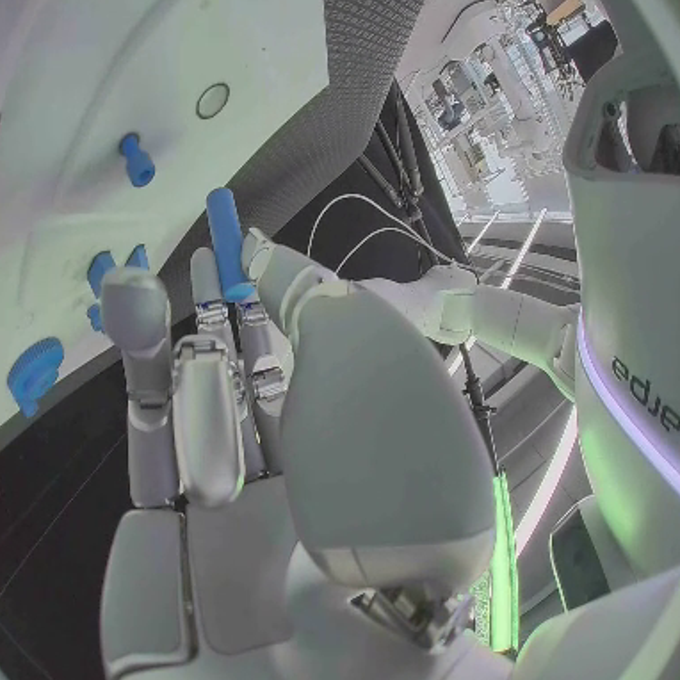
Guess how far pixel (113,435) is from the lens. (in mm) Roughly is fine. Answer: 569 millimetres, roughly.
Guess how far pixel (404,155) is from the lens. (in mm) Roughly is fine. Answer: 572 millimetres, roughly.
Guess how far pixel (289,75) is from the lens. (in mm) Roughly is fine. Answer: 129 millimetres, roughly.
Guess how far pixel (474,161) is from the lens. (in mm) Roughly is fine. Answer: 2728 millimetres, roughly.
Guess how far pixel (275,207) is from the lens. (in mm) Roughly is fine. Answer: 402 millimetres, roughly.
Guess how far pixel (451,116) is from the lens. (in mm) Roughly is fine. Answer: 2535 millimetres, roughly.
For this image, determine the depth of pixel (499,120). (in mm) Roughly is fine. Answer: Estimated at 2109 millimetres.
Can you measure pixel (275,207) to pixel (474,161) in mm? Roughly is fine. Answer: roughly 3569 millimetres
